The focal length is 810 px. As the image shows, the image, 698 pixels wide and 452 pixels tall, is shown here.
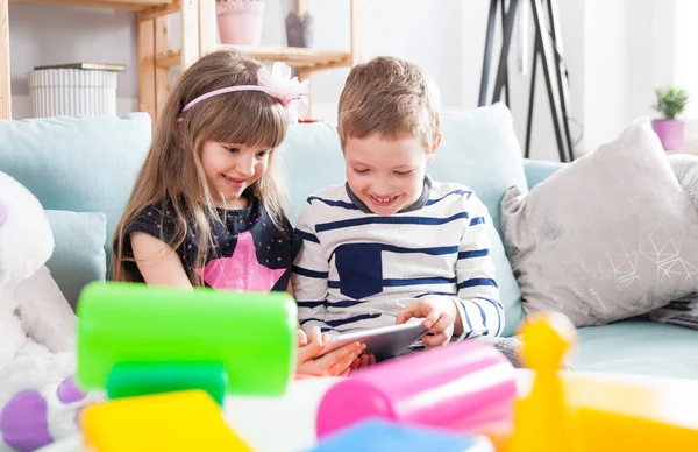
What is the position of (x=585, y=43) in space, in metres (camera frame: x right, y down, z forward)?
(0.96, -0.74, 3.27)

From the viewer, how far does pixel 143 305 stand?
0.46 metres

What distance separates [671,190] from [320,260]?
0.82m

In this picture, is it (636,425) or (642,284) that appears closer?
(636,425)

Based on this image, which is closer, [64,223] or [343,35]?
[64,223]

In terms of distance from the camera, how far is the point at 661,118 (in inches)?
115

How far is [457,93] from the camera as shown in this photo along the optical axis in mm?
3691

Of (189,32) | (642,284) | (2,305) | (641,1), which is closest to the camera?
(2,305)

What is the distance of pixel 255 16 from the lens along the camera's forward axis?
274cm

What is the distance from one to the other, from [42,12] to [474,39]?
1.90 metres

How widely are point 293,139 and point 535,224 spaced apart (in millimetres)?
571

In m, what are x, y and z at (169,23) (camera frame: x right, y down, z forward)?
(-0.63, -0.71, 2.82)

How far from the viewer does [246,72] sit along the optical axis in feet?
4.44

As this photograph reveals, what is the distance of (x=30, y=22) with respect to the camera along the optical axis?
2.58 metres

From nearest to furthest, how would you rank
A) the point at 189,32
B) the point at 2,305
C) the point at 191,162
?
the point at 2,305 < the point at 191,162 < the point at 189,32

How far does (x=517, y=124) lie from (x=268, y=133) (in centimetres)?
241

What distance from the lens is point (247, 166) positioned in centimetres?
128

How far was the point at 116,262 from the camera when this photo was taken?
4.18 feet

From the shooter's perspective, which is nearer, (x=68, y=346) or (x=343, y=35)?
(x=68, y=346)

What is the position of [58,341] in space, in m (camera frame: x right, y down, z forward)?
(-0.40, 0.16, 1.11)

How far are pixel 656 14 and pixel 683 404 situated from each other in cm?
305

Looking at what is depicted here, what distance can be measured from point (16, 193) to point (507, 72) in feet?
8.91

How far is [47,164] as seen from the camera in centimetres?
132
